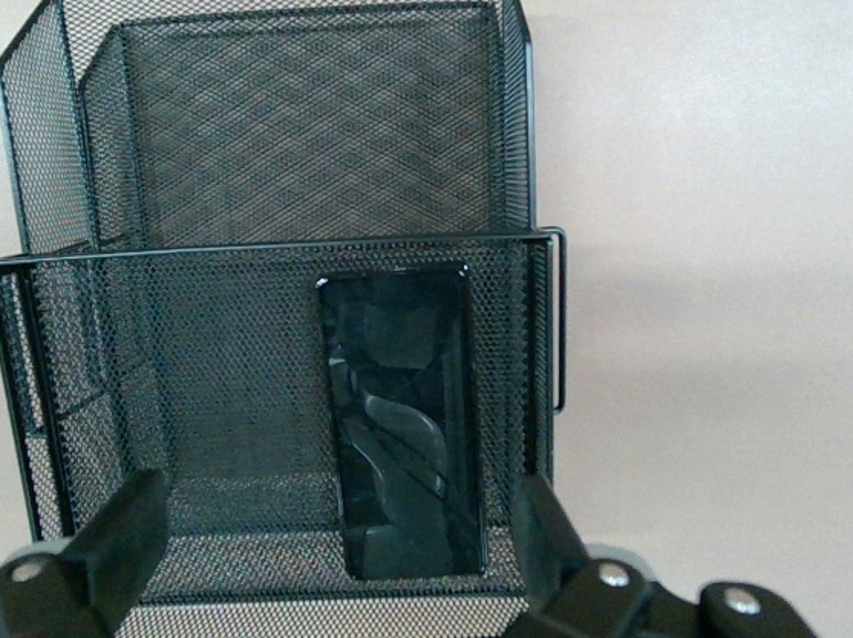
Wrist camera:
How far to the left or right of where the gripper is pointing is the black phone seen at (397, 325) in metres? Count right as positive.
+0.017
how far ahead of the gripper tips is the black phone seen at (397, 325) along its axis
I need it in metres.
0.111
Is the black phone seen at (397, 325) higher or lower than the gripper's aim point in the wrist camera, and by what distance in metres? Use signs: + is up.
+0.023
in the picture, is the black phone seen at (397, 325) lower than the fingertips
no
